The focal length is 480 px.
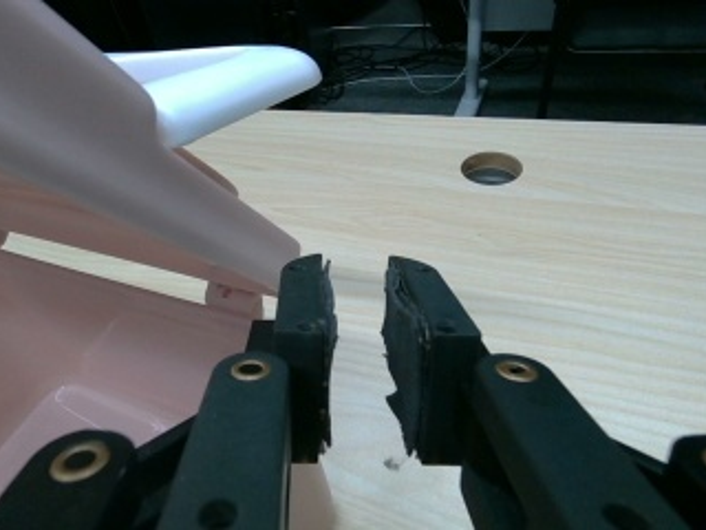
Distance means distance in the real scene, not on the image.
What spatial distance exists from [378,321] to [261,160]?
0.236 meters

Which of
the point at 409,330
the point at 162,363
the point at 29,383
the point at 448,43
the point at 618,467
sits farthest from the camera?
the point at 448,43

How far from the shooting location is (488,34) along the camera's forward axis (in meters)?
1.691

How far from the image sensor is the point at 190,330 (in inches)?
7.48

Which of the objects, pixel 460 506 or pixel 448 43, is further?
pixel 448 43

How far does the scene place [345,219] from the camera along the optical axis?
392mm

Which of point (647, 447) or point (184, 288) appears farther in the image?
point (184, 288)

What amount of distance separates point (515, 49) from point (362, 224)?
1624 mm

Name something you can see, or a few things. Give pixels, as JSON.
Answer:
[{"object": "lid", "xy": [12, 144]}]

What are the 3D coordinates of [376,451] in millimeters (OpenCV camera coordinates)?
(12, 98, 255)

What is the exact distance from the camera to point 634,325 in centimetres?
29.3

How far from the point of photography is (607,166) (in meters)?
0.399

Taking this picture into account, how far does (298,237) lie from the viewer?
38.2 cm

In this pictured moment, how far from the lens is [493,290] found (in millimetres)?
323

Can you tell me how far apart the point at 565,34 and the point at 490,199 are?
2.923ft

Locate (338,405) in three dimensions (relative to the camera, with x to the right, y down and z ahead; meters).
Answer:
(-0.009, 0.081, 0.276)

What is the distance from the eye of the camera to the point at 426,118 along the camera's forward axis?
49.0 centimetres

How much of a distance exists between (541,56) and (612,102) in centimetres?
33.7
